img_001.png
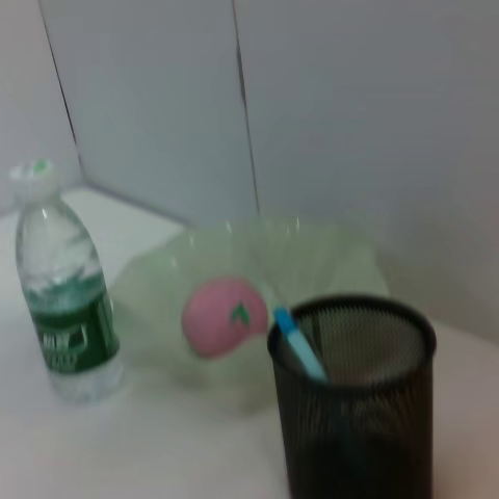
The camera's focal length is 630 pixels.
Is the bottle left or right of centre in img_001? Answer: Left.
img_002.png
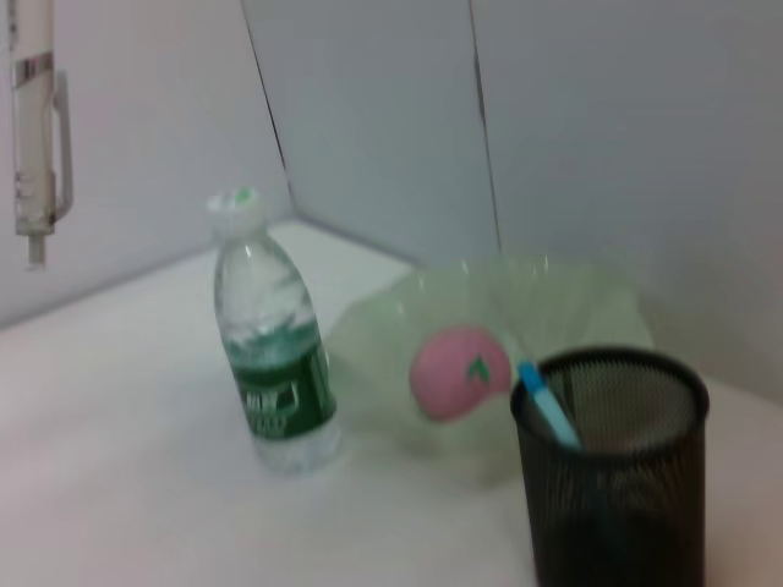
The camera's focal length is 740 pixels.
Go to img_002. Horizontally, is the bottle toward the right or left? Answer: Left.
